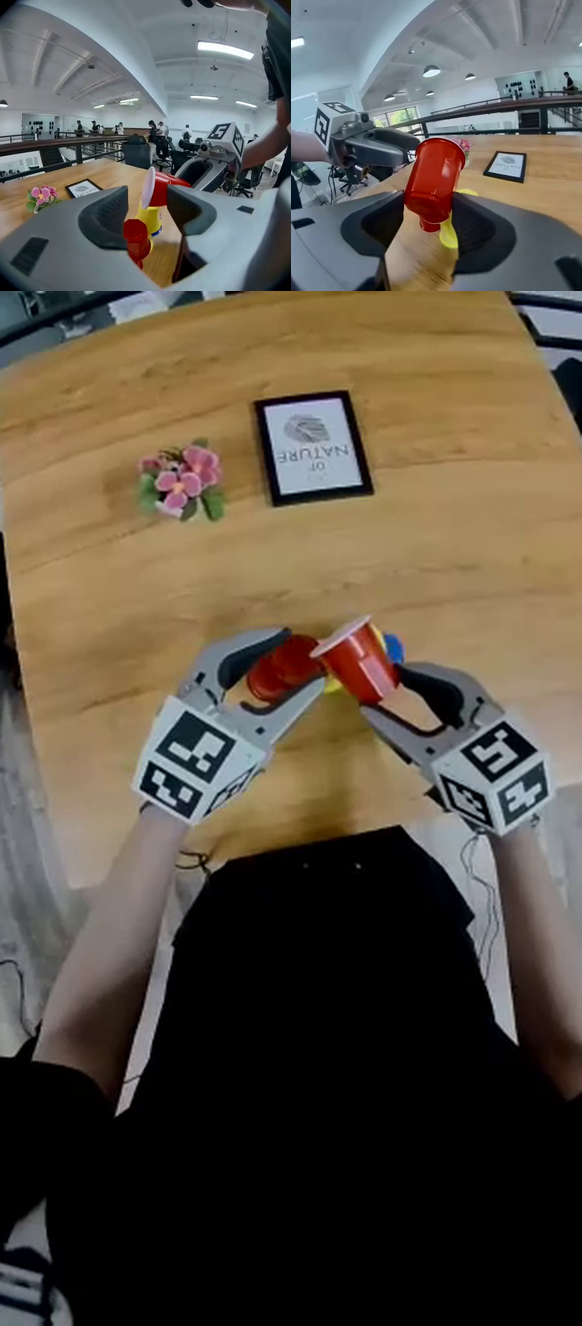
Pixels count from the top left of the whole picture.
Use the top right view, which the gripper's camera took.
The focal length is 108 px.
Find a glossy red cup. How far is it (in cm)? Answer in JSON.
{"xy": [434, 179], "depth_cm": 9.8}
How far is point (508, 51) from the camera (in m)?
3.239
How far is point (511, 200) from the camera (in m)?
0.247
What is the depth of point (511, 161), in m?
0.405
